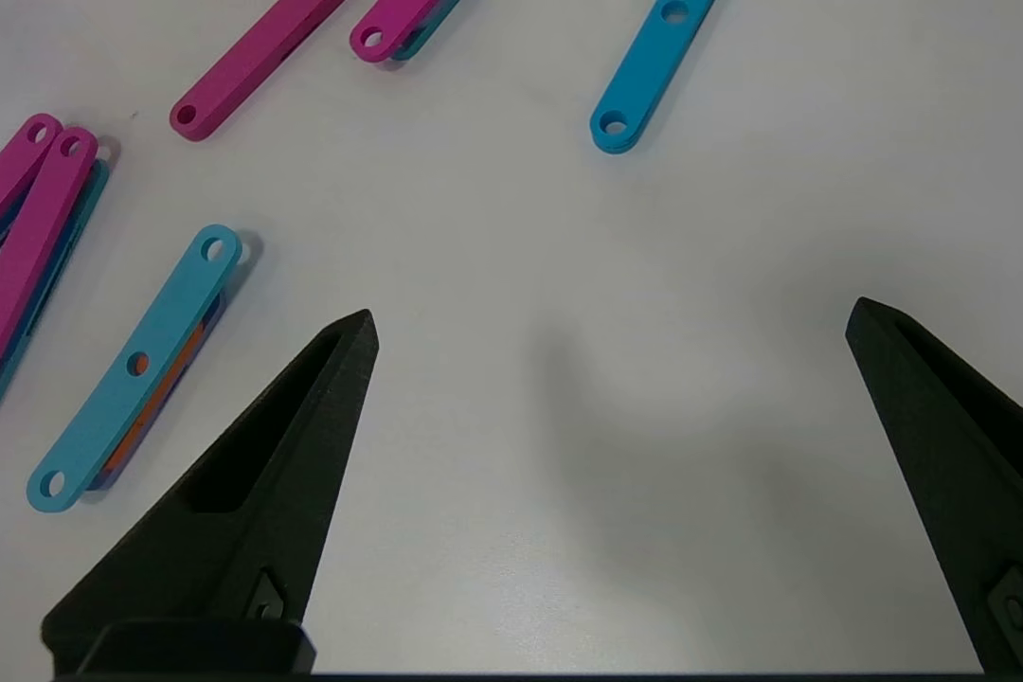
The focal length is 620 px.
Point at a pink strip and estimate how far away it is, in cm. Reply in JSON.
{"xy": [230, 81], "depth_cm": 25.4}
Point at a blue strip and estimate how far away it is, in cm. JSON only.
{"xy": [655, 55], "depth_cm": 22.3}
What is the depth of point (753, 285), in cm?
20.4
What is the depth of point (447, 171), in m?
0.234
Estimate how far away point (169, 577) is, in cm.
7.0
